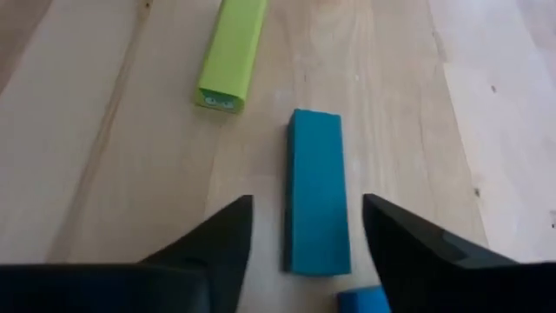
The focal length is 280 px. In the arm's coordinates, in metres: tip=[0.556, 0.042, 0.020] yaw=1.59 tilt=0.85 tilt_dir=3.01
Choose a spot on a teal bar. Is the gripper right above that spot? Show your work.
Teal bar: at (317, 191)
Spot straight below the gripper: (302, 211)
Offset right in the picture ≈ 0.006 m
Offset up in the picture ≈ 0.008 m
Picture right, in the arm's axes = (cos(yaw), sin(yaw)) = (cos(1.59), sin(1.59)) = (-0.019, 1.000)
Picture up, in the arm's axes = (-sin(yaw), cos(yaw)) = (-1.000, -0.019)
Move = offset right * picture right + offset up * picture up = 0.006 * (-0.019, 1.000) + 0.008 * (-1.000, -0.019) = (-0.008, 0.006) m
Goal = tip + move = (0.556, 0.042) + (-0.008, 0.006) = (0.548, 0.048) m
Length of the move = sqrt((-0.008)^2 + 0.006^2) = 0.010 m
Lined up (within 0.02 m)? 0.010 < 0.02, so yes
